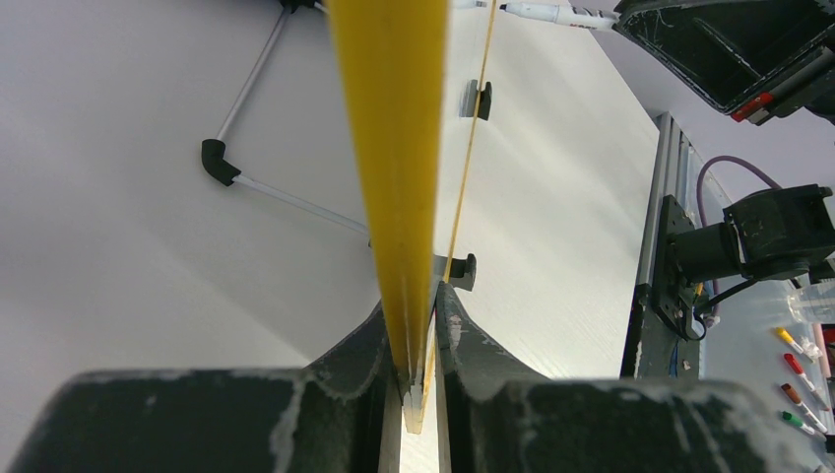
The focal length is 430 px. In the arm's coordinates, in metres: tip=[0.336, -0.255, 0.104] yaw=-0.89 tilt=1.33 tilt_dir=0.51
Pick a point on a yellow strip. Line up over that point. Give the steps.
Yellow strip: pixel (390, 32)
Spot straight below the gripper: (316, 332)
Gap right in the image ≈ -0.065 m (measured in the arm's xy plane; from this camera angle, the point appears right of the landing spot)
Gap up in the image ≈ -0.006 m (measured in the arm's xy plane; from this camera angle, the point appears above the landing spot)
Image right, in the arm's axes = (cos(yaw), sin(yaw)) = (cos(-0.89), sin(-0.89)) = (0.629, -0.777)
Image up, in the arm's axes = (-sin(yaw), cos(yaw)) = (0.777, 0.629)
Move = gap right * image right + gap up * image up = -0.065 * (0.629, -0.777) + (-0.006) * (0.777, 0.629) = (-0.046, 0.047) m
New position = tip + move = (0.336, -0.255) + (-0.046, 0.047) = (0.290, -0.208) m
Length of the move = sqrt((-0.046)^2 + 0.047^2) = 0.066 m
Lined up before moving (within 0.02 m)? 0.066 >= 0.02, so no
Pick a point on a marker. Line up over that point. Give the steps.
Marker: pixel (590, 19)
Spot straight below the gripper: (316, 332)
Gap right in the image ≈ 0.092 m
Gap up in the image ≈ 0.161 m
Image right, in the arm's axes = (cos(yaw), sin(yaw)) = (cos(-0.89), sin(-0.89)) = (0.629, -0.777)
Image up, in the arm's axes = (-sin(yaw), cos(yaw)) = (0.777, 0.629)
Move = gap right * image right + gap up * image up = 0.092 * (0.629, -0.777) + 0.161 * (0.777, 0.629) = (0.183, 0.030) m
New position = tip + move = (0.336, -0.255) + (0.183, 0.030) = (0.519, -0.225) m
Length of the move = sqrt(0.183^2 + 0.030^2) = 0.185 m
Lined up before moving (within 0.02 m)? 0.185 >= 0.02, so no
